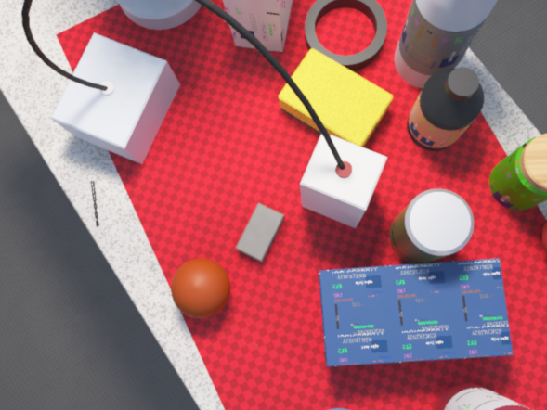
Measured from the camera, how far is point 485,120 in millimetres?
703

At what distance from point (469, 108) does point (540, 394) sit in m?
0.327

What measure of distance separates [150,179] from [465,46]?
1.289 ft

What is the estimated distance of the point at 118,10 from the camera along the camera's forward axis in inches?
29.88

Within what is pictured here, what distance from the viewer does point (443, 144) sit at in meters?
0.670

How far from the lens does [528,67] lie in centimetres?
142.4

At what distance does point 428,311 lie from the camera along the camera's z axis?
601mm

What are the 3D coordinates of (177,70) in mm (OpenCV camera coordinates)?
(-122, -171, 739)

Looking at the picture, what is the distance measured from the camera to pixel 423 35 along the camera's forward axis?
60.0 centimetres

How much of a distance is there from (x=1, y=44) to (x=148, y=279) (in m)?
0.372

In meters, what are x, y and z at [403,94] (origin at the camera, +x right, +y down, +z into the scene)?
(0.160, -0.136, 0.715)

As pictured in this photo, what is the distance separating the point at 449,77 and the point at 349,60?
0.534ft

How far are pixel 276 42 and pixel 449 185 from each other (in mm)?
271

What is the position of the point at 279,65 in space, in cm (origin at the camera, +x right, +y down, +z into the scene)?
(0.4, -11.1, 46.1)

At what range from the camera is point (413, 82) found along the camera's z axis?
706 mm

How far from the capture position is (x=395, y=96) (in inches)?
28.17

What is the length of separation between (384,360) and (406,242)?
0.122 metres

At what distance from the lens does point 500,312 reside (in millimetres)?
596

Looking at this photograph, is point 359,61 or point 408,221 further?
point 359,61
